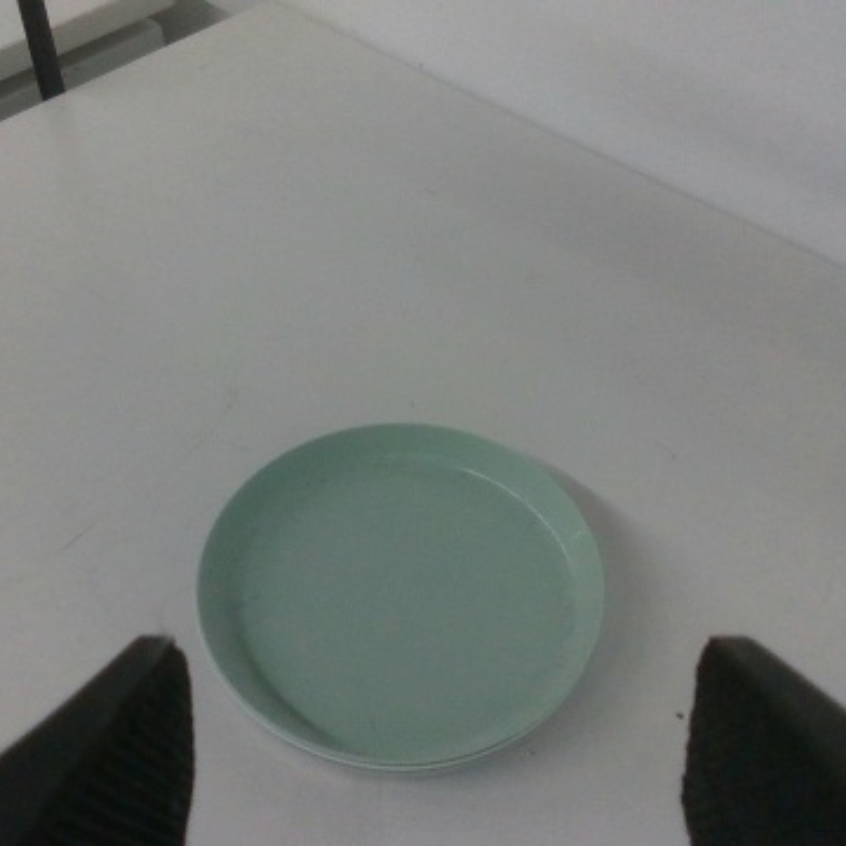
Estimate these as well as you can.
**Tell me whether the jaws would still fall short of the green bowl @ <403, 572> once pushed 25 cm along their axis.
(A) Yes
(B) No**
A

